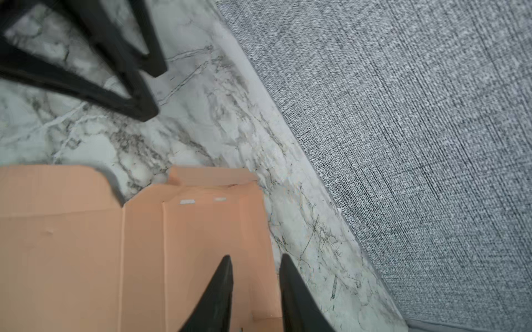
Distance of the cardboard at (106, 266) from the gripper fingertips? [cm] A rough figure will do. Roughly 16 centimeters.
